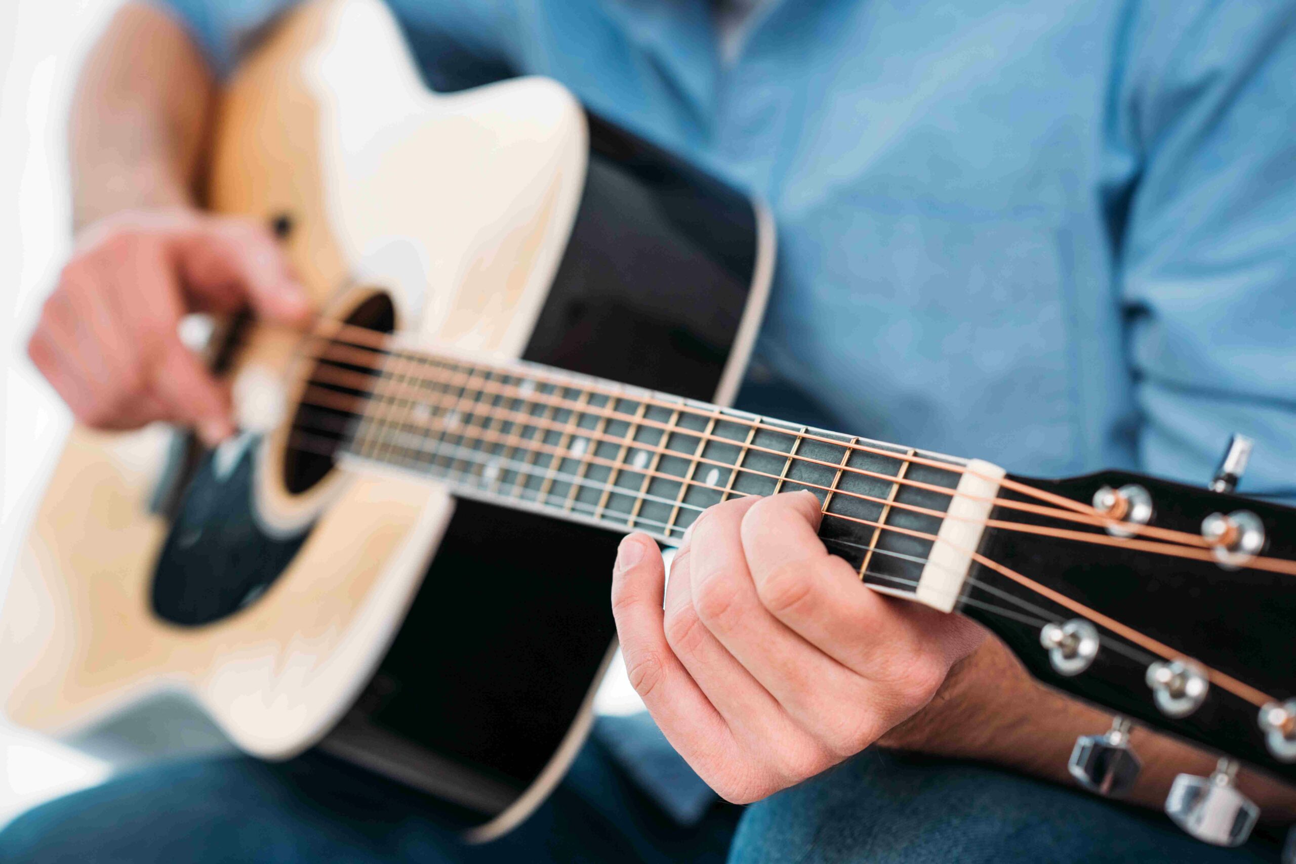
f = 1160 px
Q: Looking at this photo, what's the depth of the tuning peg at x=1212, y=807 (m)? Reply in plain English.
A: Depth: 0.272 meters.
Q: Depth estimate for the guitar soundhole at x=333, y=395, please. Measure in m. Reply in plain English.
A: It's 0.579 meters away.
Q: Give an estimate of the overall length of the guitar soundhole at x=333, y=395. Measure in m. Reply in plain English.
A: About 0.109 meters, I think.
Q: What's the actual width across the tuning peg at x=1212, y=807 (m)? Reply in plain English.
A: Approximately 0.020 meters.
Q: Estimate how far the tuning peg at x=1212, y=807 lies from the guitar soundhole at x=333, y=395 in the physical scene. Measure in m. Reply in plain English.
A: About 0.434 meters, straight-line.
